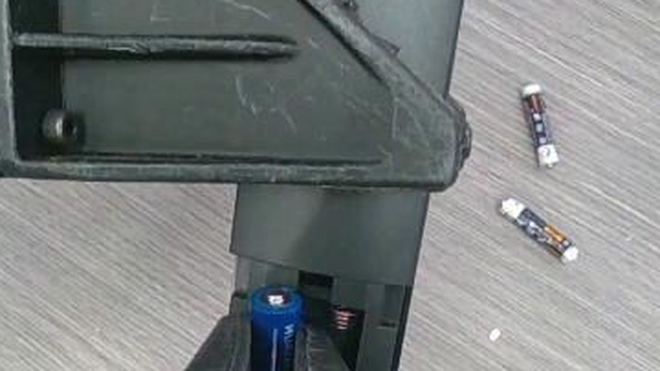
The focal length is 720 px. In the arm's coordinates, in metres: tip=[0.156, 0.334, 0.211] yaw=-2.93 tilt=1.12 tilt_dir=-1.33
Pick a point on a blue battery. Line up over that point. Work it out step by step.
Blue battery: pixel (275, 305)
Where the gripper would land: (271, 341)
Offset right in the image ~ 0.001 m
Offset up in the image ~ 0.005 m
Image right, in the arm's axes = (cos(yaw), sin(yaw)) = (cos(-2.93), sin(-2.93)) = (-0.978, -0.210)
Image up, in the arm's axes = (-sin(yaw), cos(yaw)) = (0.210, -0.978)
Move = offset right * image right + offset up * image up = 0.001 * (-0.978, -0.210) + 0.005 * (0.210, -0.978) = (0.000, -0.005) m
New position = tip + move = (0.156, 0.334) + (0.000, -0.005) = (0.156, 0.329) m
Distance to move = sqrt(0.000**2 + (-0.005)**2) = 0.005 m
Lined up before moving (within 0.02 m)? 0.005 < 0.02, so yes
